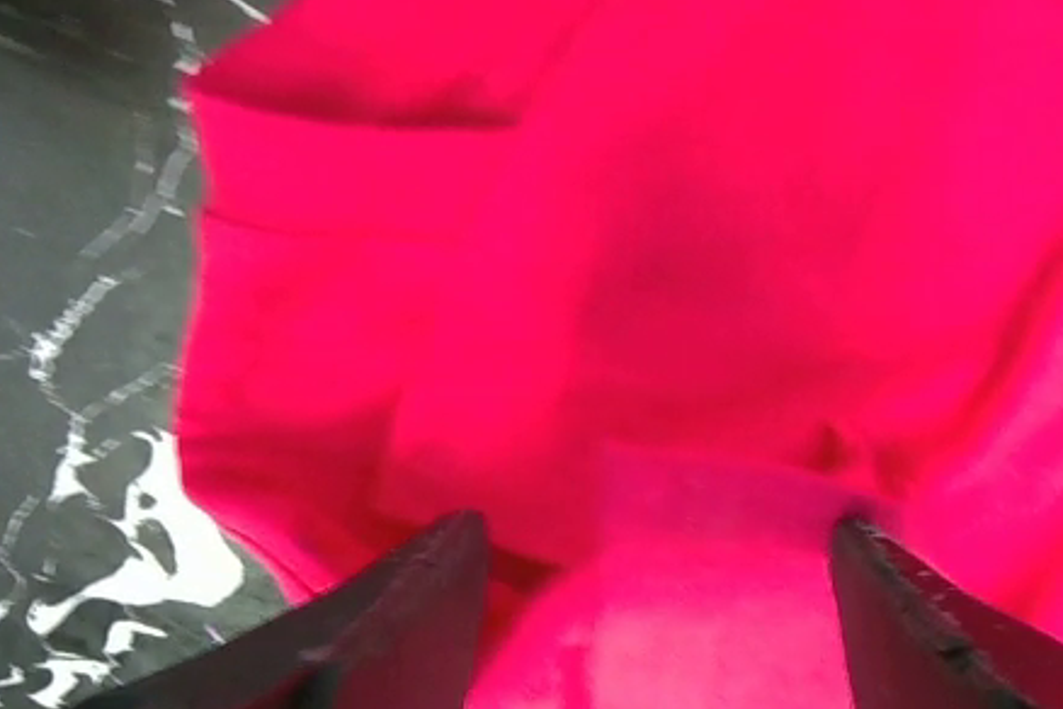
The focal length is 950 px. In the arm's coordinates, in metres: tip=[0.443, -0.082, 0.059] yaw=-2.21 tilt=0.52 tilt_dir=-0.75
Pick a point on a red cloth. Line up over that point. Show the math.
Red cloth: at (984, 185)
Where the gripper would land: (653, 494)
Error right in the picture: about 0.060 m
Error up in the picture: about 0.052 m
Picture right, in the arm's axes = (cos(yaw), sin(yaw)) = (cos(-2.21), sin(-2.21)) = (-0.597, -0.803)
Picture up, in the arm's axes = (-sin(yaw), cos(yaw)) = (0.803, -0.597)
Move = error right * picture right + error up * picture up = 0.060 * (-0.597, -0.803) + 0.052 * (0.803, -0.597) = (0.006, -0.079) m
New position = tip + move = (0.443, -0.082) + (0.006, -0.079) = (0.449, -0.161) m
Length of the move = sqrt(0.006^2 + (-0.079)^2) = 0.079 m
Lined up before moving (within 0.02 m)? 0.079 >= 0.02, so no
